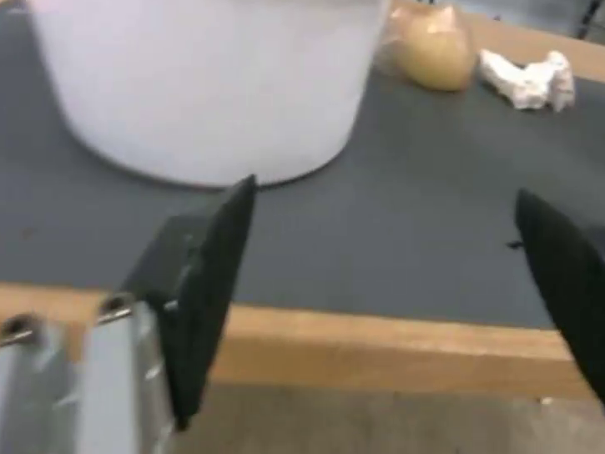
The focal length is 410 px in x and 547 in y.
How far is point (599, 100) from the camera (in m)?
0.512
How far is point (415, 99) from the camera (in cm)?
38.0
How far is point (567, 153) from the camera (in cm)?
36.1
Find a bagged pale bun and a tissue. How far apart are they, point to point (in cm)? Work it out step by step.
Bagged pale bun: pixel (435, 55), depth ≈ 38.4 cm
Tissue: pixel (537, 84), depth ≈ 42.4 cm
Difference across the image ≈ 11.7 cm
Depth difference = 42.4 − 38.4 = 4.0 cm
Straight-line distance = √(difference across the image² + depth difference²) = √(11.7² + 4.0²) = 12.4 cm
